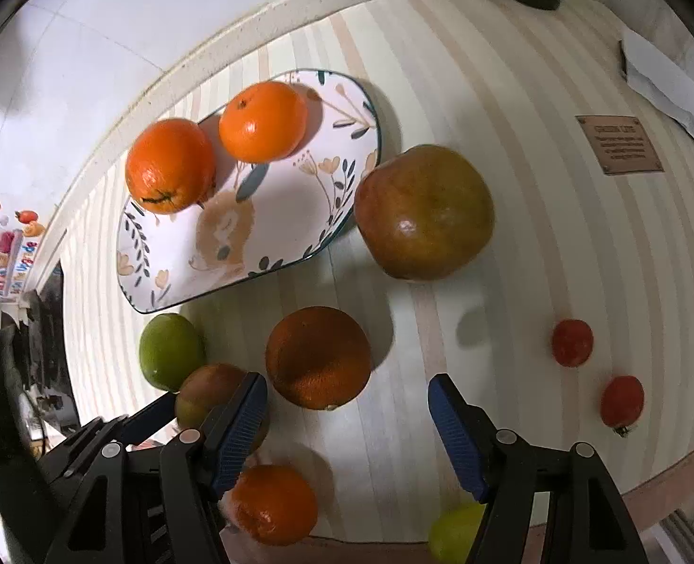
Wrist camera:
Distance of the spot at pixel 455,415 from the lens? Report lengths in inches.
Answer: 3.2 inches
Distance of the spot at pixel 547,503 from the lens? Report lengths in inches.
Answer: 4.5 inches
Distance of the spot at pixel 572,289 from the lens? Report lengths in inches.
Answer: 5.1 inches
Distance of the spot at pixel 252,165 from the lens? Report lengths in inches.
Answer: 7.9 inches
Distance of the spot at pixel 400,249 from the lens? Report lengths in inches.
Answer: 4.3 inches
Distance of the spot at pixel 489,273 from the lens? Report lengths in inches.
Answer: 5.8 inches
